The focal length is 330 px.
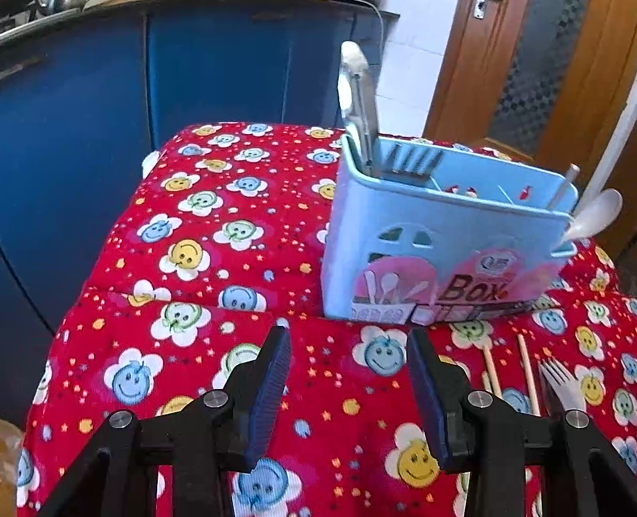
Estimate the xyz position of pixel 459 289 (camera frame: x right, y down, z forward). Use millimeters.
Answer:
(92, 21, 204)

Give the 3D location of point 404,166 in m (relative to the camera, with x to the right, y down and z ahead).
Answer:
(0.057, -0.061, 0.211)

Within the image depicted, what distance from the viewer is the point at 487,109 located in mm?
1258

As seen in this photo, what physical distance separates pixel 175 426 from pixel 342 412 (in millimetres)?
121

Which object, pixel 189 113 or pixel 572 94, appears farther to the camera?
pixel 572 94

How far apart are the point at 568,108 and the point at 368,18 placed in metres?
0.95

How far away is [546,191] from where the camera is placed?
0.23 meters

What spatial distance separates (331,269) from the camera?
21.3 centimetres

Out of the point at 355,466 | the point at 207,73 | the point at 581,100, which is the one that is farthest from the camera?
the point at 581,100

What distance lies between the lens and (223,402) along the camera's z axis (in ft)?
0.25

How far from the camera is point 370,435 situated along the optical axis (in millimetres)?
165

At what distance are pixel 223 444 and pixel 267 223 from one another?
236mm

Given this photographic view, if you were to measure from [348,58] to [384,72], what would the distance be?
150.4 cm

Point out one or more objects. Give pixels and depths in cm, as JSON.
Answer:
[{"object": "red tablecloth", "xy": [230, 215], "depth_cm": 29.3}, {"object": "fork", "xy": [564, 384], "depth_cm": 17.5}, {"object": "chopsticks", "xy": [529, 374], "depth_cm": 18.7}, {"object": "spoon", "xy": [593, 212], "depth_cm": 19.8}, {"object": "box", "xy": [440, 247], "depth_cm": 18.0}]

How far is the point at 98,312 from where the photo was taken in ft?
0.65

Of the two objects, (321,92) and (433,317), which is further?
(321,92)

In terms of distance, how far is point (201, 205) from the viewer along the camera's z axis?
11.67 inches

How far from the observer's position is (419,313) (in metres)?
0.22
